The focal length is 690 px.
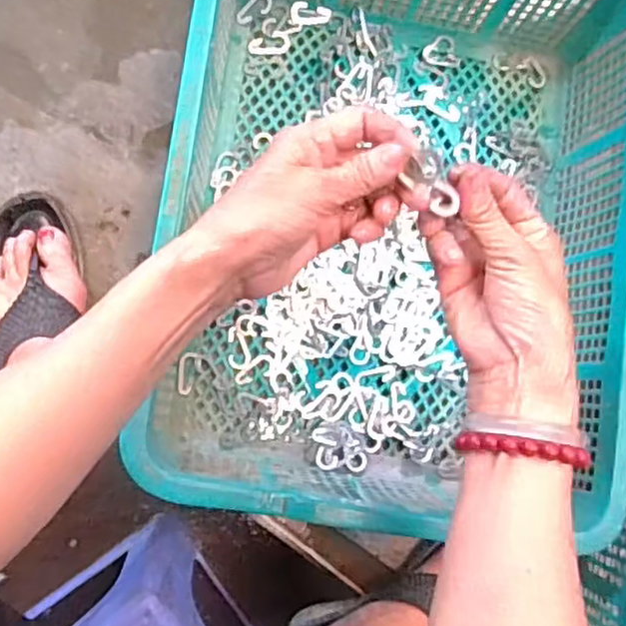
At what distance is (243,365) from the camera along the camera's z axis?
600 mm

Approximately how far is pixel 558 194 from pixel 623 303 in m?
0.151

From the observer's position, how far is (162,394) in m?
0.578

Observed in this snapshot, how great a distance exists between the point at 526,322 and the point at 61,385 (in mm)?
233

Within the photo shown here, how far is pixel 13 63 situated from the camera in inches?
24.06

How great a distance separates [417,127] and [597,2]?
182 millimetres

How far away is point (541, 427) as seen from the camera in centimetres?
36.3

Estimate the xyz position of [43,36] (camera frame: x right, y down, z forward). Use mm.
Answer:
(-249, -251, 619)

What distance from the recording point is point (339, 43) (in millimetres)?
653

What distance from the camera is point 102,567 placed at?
68.7cm

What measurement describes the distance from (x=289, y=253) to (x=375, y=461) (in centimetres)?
31.6

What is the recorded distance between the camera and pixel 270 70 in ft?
2.113

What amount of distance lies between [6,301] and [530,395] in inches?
16.27

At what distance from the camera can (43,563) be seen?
692 mm

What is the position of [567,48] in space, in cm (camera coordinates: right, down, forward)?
(23.4, -24.6, 67.0)

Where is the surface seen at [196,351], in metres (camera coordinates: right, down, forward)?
(-0.106, 0.035, 0.597)

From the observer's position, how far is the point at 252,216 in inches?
13.30
